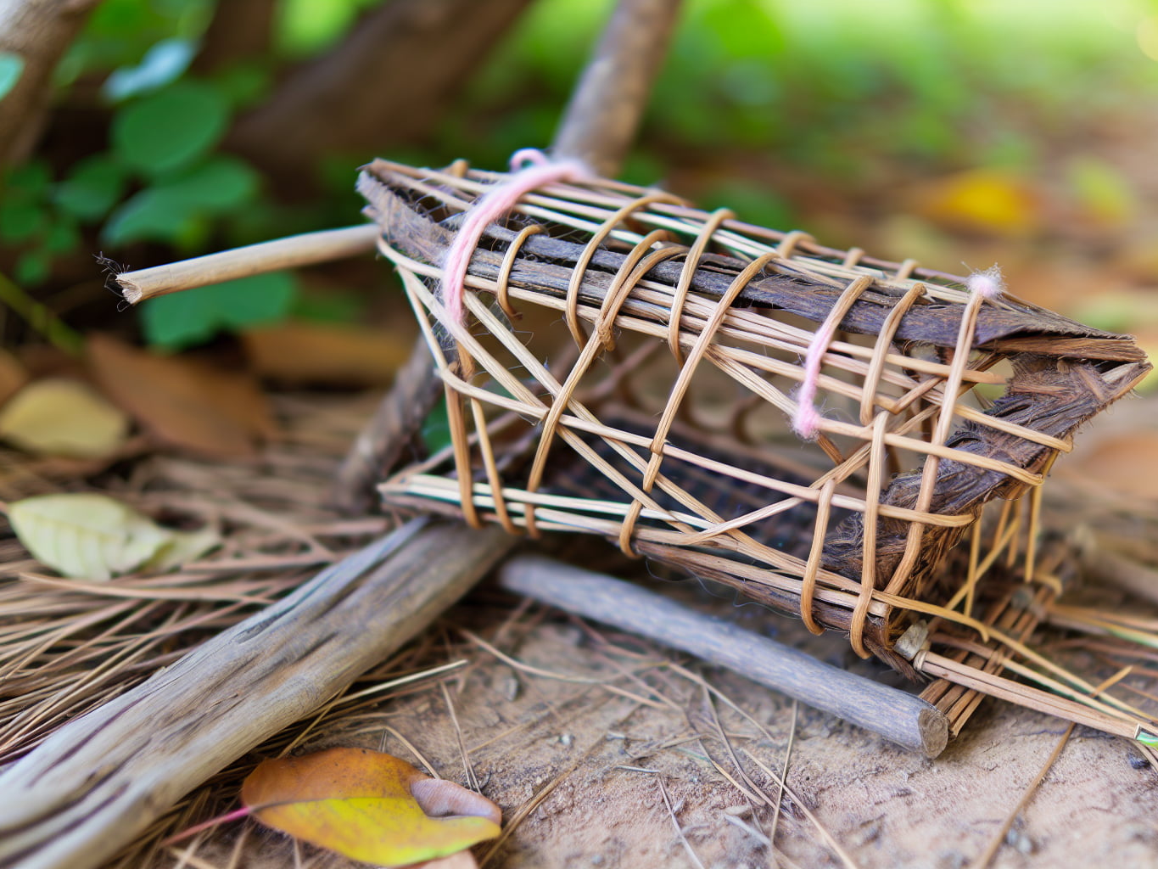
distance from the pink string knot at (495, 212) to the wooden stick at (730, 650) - 15.9 centimetres
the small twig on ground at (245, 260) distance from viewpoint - 32.8 centimetres
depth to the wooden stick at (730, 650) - 34.4 centimetres
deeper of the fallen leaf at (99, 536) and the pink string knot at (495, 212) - the fallen leaf
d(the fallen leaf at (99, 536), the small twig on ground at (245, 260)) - 13.4 centimetres
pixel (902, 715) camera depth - 31.1 centimetres
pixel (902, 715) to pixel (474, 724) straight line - 13.5 centimetres
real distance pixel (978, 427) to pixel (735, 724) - 12.5 centimetres
